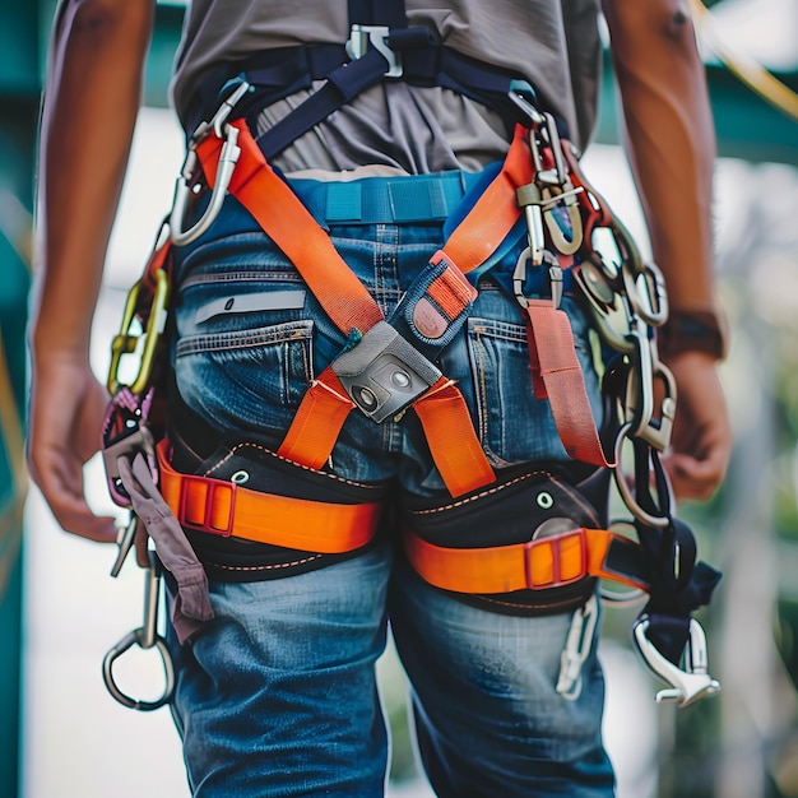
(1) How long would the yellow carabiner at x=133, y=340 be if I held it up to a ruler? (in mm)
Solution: 106 mm.
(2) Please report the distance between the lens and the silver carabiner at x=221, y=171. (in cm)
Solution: 99.7 cm.
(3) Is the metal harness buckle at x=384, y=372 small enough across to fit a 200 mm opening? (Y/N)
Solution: Y.
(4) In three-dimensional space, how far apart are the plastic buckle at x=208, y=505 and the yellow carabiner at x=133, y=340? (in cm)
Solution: 20.1 cm.
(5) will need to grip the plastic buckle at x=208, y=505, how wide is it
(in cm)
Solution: 5.0 cm.
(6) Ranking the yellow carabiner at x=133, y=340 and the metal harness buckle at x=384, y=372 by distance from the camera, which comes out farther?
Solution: The yellow carabiner.
